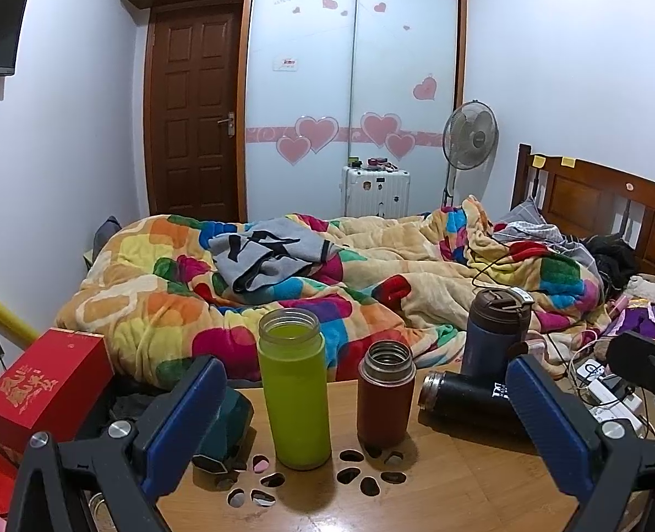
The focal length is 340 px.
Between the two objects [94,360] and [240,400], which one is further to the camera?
[94,360]

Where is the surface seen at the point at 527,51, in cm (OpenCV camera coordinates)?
(109.9, -124.0, 139.4)

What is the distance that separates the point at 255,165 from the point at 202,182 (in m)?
0.791

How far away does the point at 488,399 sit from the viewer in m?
0.351

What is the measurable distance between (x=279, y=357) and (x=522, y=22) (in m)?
2.182

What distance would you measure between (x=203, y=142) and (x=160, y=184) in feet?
1.738

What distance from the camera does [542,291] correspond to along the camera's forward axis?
0.814 m

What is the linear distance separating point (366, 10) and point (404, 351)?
93.53 inches

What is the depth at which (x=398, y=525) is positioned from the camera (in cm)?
26.0

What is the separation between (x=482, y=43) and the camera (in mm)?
1784

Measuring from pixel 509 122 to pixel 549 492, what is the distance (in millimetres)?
2003

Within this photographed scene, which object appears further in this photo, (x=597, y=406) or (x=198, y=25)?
(x=198, y=25)

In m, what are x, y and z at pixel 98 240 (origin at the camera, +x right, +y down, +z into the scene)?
(-1.356, -0.143, 1.653)

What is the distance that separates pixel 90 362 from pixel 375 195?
1700 mm

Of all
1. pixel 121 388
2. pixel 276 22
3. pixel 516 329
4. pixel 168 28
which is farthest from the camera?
pixel 168 28

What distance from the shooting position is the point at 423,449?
352 millimetres

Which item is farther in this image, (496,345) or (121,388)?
(121,388)

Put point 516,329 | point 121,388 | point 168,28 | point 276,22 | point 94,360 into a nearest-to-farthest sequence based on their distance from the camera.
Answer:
1. point 516,329
2. point 94,360
3. point 121,388
4. point 276,22
5. point 168,28

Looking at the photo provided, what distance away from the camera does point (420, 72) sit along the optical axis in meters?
2.066

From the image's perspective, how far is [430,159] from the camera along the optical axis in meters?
2.336

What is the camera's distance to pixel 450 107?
86.53 inches

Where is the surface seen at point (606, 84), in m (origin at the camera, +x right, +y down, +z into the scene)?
(1.197, -0.810, 0.943)

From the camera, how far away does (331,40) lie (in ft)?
6.284
